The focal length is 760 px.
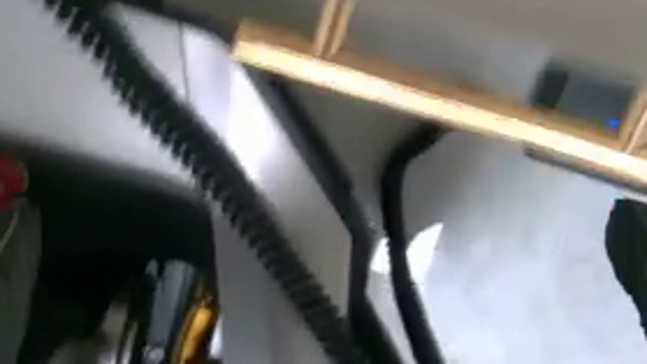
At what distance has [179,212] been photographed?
453 mm

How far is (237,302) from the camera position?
0.465 meters

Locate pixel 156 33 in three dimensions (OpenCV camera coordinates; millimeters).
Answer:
(-92, -81, 414)

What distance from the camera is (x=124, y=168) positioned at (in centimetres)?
44.3

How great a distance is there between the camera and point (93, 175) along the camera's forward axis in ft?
1.472

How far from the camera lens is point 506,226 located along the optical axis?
70.7 cm

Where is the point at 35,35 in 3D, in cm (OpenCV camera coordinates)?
(-16.0, -8.1, 41.3)

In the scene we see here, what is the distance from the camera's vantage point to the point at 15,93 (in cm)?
43.0

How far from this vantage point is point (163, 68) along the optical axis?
418 mm

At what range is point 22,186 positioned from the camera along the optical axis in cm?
45.1

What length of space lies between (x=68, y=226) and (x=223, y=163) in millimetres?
119

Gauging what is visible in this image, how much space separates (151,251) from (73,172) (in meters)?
0.069

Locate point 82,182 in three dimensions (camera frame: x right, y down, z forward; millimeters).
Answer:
(-148, 0, 451)

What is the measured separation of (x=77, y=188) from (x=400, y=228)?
31.5 centimetres

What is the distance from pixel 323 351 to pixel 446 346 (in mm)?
303

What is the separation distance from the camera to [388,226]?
679mm

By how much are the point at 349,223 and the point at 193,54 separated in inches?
5.42

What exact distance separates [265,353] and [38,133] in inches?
7.70
